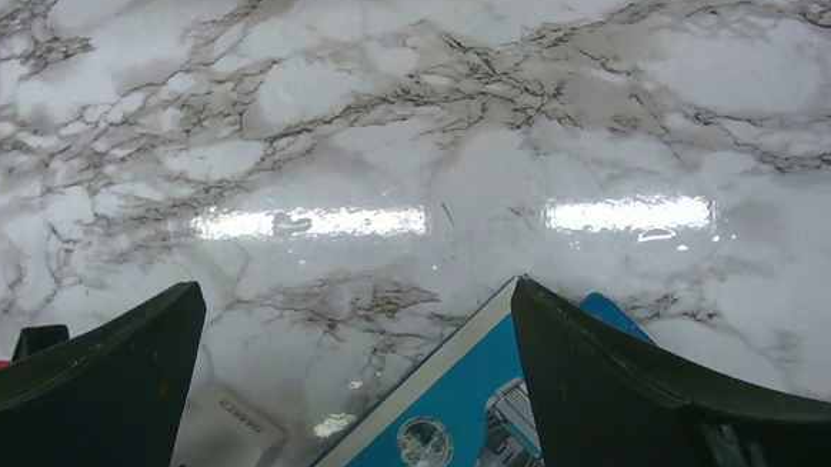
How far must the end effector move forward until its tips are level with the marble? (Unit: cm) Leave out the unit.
19.6

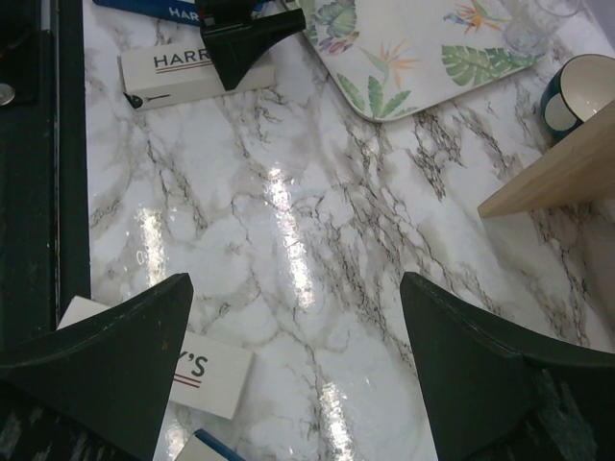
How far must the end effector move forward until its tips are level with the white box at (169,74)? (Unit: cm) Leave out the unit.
31.9

